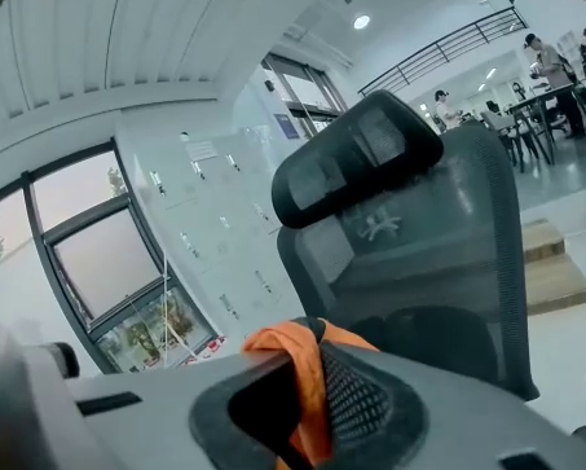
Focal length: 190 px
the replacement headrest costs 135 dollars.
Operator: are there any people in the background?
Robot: yes, there are people near the tables at the upper right.
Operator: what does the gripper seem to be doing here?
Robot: handling an orange cloth
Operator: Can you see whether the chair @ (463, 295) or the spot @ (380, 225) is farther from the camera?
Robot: the spot @ (380, 225)
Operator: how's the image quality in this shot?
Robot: a bit soft, with wide-angle distortion
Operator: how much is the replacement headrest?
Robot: 135 dollars
